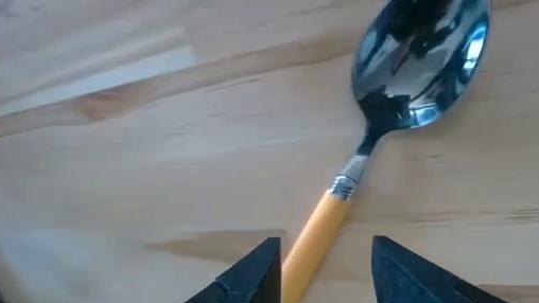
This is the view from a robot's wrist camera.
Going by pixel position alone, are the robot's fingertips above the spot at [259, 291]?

Yes

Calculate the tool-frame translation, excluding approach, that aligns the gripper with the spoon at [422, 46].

Right: 1.3 in / up: 2.4 in

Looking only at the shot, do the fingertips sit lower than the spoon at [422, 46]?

Yes

